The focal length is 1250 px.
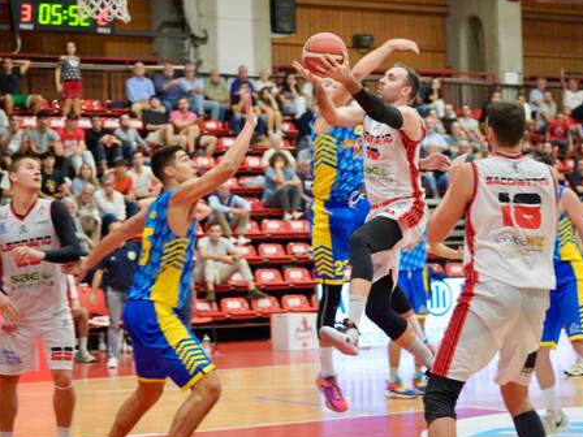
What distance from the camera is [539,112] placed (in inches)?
1030

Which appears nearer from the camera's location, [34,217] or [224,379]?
[34,217]

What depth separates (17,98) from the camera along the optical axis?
2068 centimetres

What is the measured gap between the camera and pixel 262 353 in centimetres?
1667

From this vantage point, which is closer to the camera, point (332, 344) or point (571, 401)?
point (332, 344)

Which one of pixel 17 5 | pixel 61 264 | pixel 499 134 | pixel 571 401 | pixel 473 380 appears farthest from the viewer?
pixel 17 5

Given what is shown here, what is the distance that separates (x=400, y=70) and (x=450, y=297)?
10476mm

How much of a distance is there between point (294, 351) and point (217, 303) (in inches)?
91.6

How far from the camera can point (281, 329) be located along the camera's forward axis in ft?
56.5

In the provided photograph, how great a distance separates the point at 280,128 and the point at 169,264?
49.9ft

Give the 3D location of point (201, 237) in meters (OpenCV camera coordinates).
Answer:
(-1.35, 0.28, 18.70)

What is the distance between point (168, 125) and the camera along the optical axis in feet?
67.1

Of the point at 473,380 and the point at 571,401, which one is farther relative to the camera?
the point at 473,380

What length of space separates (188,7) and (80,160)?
6.31 metres

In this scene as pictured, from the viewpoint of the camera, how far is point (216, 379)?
684cm

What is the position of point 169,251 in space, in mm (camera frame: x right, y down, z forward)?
(-673, 184, 6961)

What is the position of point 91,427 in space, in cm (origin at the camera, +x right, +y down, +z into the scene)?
(-155, 162, 978)

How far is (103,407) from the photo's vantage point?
11006mm

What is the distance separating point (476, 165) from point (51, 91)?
60.2 feet

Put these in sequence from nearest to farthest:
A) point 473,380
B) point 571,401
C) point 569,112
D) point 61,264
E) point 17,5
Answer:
point 61,264, point 571,401, point 473,380, point 17,5, point 569,112

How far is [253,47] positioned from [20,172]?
17.2 metres

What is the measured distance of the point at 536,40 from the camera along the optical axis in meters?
31.0

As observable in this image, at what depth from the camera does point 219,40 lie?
2409 cm
